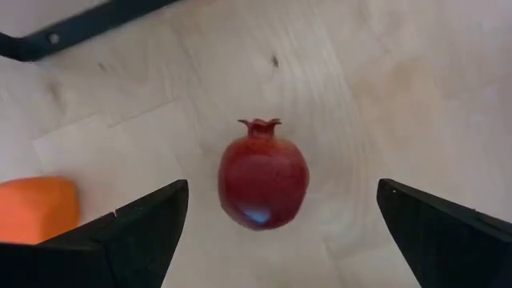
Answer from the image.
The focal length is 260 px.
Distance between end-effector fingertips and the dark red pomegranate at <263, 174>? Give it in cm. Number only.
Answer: 1.0
